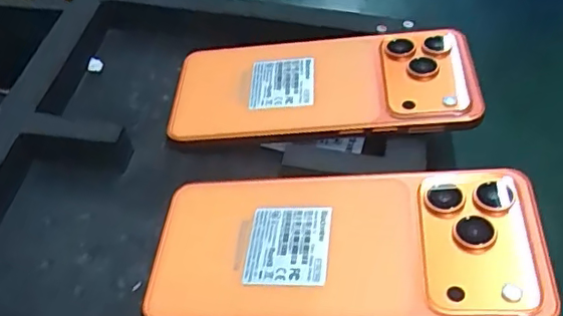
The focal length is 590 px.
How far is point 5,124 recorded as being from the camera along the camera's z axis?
1.130 feet

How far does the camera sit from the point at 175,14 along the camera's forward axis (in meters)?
0.369

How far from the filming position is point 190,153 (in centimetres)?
31.0

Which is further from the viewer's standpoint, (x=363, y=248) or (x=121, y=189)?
(x=121, y=189)

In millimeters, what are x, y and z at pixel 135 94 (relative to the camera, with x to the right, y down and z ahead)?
(-88, -38, 356)

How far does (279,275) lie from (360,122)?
0.092m

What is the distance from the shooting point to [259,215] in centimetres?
26.6

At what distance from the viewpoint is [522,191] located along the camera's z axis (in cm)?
24.4

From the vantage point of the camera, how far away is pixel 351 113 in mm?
293

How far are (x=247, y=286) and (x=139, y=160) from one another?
0.352 feet

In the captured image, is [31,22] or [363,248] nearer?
[363,248]

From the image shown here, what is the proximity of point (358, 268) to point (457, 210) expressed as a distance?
4.8cm

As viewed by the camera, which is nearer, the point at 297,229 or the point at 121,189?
the point at 297,229

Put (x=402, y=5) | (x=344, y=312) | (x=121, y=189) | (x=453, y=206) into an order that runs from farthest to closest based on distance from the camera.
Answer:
1. (x=402, y=5)
2. (x=121, y=189)
3. (x=453, y=206)
4. (x=344, y=312)

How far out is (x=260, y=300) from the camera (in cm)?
23.8

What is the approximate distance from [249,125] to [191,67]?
65 millimetres

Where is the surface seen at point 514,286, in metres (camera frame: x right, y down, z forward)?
(0.088, 0.048, 0.220)

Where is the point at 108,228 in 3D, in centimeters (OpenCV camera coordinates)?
(-8.5, 3.5, 29.0)

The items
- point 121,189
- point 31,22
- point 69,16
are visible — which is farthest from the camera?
point 31,22

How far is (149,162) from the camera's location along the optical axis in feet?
1.024

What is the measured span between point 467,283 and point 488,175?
53mm

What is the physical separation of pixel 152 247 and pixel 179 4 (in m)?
0.164

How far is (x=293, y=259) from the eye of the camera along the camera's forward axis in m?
0.248
